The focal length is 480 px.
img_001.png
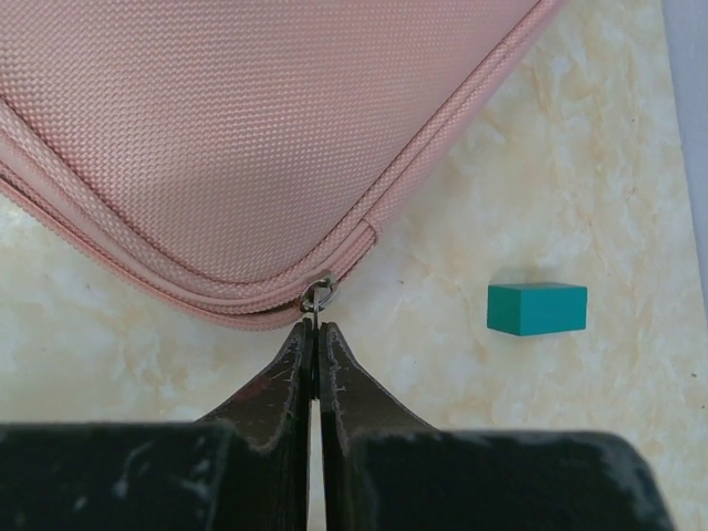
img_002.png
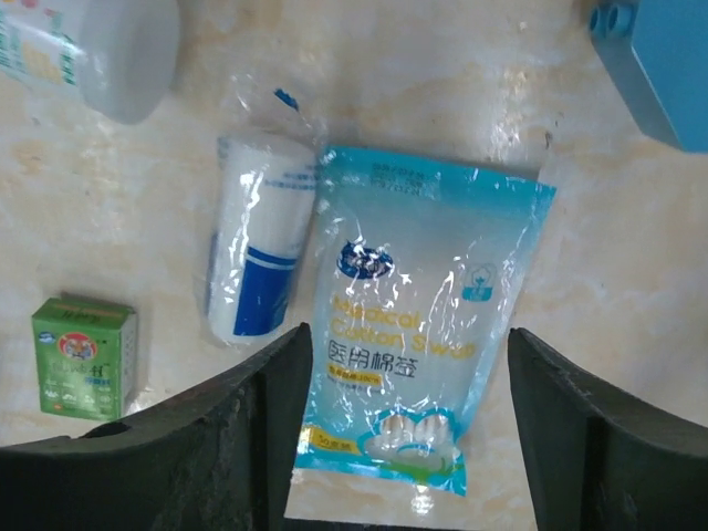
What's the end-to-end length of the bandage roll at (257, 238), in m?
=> 0.085
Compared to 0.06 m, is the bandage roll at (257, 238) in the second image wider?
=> No
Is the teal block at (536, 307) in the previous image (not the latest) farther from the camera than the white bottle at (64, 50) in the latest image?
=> Yes
